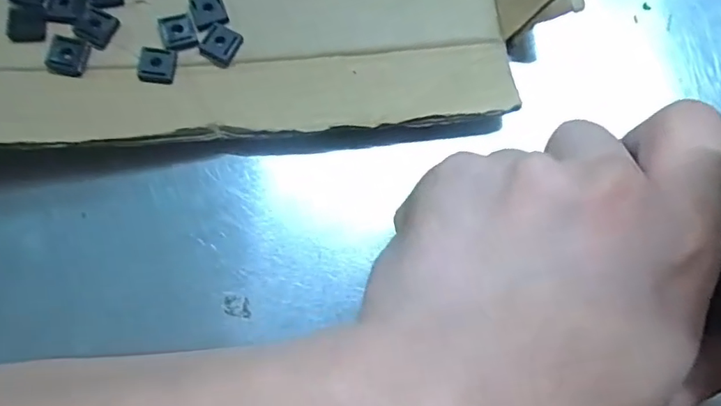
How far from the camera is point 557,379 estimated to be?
0.408 feet

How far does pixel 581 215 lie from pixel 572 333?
1.13 inches

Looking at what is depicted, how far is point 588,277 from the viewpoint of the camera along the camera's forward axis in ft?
0.41

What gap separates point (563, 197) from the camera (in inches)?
5.04

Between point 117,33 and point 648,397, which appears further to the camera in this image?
point 117,33

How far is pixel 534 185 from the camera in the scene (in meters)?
0.13

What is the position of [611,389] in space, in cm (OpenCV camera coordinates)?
(6.3, 4.7, 13.1)

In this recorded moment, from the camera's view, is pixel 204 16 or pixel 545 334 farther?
pixel 204 16

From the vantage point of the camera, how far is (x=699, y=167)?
0.14 m

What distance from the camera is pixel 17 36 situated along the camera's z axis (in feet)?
0.63

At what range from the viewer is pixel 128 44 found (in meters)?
0.20

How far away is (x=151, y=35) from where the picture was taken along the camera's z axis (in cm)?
20.2

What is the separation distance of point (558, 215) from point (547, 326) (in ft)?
0.09

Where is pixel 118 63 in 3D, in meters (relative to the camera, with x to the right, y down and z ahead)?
(-0.095, -0.055, 0.200)

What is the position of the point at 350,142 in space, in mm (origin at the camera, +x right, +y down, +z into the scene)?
(-4, -23, 196)

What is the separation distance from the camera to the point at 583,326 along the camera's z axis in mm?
125

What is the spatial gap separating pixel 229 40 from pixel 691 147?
0.535 ft

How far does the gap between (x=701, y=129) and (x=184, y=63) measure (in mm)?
182

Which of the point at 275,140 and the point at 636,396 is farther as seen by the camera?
the point at 275,140
